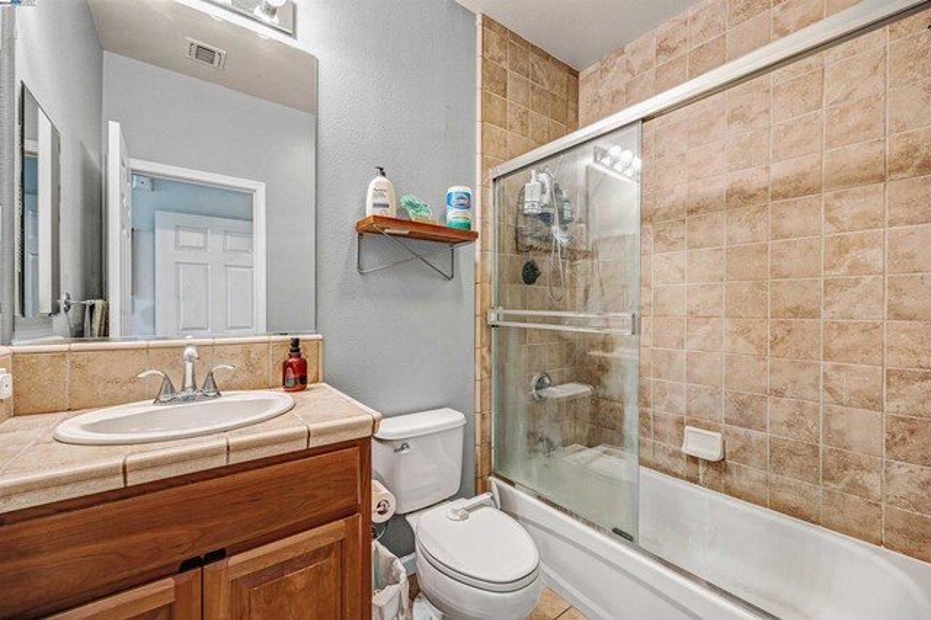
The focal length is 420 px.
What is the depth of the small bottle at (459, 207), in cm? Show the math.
Edge pixels: (459, 185), (459, 229)
Real size: about 18.7 cm
Size in the image = 229 - 185 = 44 px
Distance = focal length * real size / size in the image = 420 * 18.7 / 44 = 178.5 cm
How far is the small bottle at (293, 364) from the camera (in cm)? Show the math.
Edge pixels: (295, 337), (294, 391)
Real size: about 17.7 cm
Size in the image = sqrt((295 - 294)^2 + (391 - 337)^2) = 54 px
Distance = focal length * real size / size in the image = 420 * 17.7 / 54 = 137.7 cm
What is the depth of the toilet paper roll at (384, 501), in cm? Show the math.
Edge pixels: (376, 479), (376, 523)
Real size: about 14.6 cm
Size in the image = 523 - 479 = 44 px
Distance = focal length * real size / size in the image = 420 * 14.6 / 44 = 139.4 cm
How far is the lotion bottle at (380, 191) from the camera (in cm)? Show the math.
Edge pixels: (382, 166), (380, 216)
Real size: about 18.7 cm
Size in the image = sqrt((382 - 380)^2 + (216 - 166)^2) = 50 px
Distance = focal length * real size / size in the image = 420 * 18.7 / 50 = 157.1 cm
